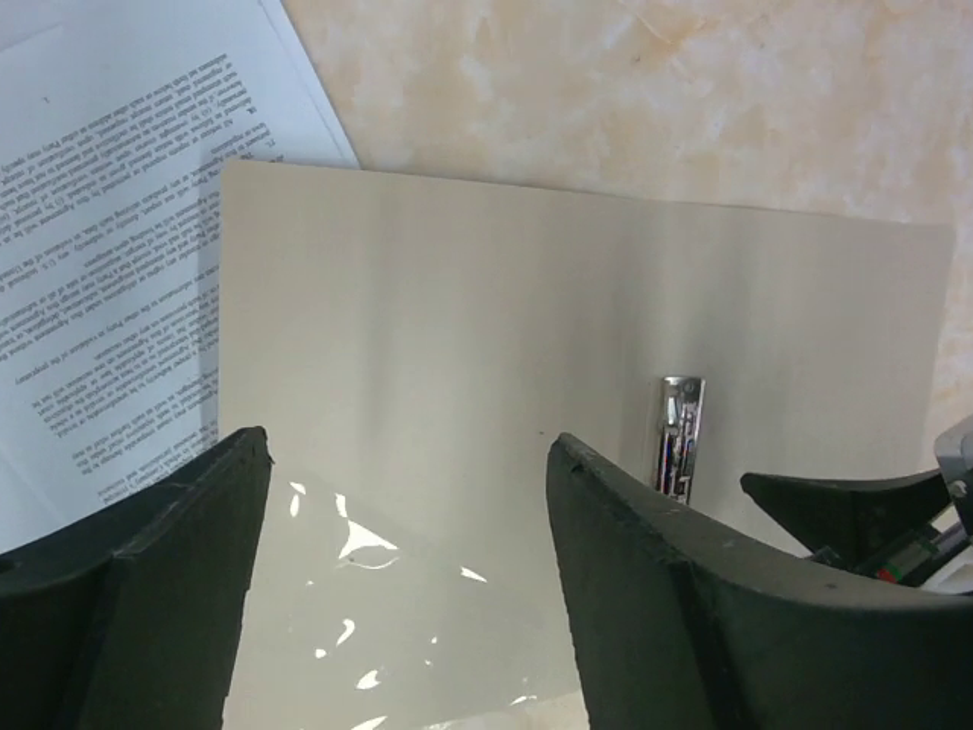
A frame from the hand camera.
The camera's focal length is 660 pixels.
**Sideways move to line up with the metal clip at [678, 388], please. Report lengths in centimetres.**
17.1 cm to the right

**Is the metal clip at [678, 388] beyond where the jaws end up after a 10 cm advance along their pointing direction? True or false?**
True

